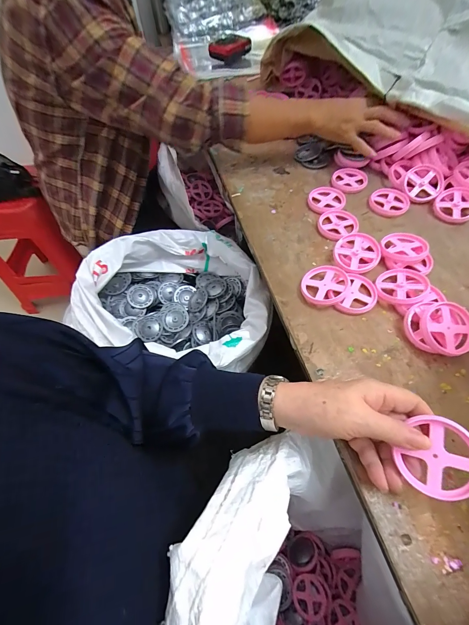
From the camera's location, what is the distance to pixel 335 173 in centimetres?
54.4

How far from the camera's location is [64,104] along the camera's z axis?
52.8 centimetres

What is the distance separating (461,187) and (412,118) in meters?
0.172

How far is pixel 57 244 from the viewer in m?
1.006

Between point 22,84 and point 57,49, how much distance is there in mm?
122

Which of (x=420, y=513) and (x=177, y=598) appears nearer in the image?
(x=177, y=598)

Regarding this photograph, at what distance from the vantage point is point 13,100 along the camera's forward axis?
550 millimetres

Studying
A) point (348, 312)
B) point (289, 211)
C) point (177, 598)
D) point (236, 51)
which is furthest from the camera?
point (236, 51)

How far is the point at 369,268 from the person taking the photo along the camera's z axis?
0.415 meters

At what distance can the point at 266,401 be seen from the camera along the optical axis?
272mm

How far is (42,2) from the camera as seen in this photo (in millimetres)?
401

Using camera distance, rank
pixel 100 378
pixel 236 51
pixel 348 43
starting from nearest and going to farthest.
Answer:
pixel 100 378 < pixel 348 43 < pixel 236 51

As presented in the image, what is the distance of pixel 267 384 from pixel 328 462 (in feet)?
0.540

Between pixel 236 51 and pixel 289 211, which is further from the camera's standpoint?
pixel 236 51

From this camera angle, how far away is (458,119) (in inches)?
18.83

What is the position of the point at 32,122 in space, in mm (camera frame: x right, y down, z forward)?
(-416, -390, 582)

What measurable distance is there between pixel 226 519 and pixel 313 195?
0.503 meters

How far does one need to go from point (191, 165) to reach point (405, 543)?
92.2cm

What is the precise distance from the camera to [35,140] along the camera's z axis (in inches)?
24.70

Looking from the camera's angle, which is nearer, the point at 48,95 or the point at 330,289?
the point at 330,289

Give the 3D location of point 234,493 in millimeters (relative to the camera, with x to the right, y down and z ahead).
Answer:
(0, 169, 265)

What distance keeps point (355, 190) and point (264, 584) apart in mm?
614

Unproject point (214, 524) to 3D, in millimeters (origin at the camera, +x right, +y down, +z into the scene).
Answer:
(-17, 179, 238)
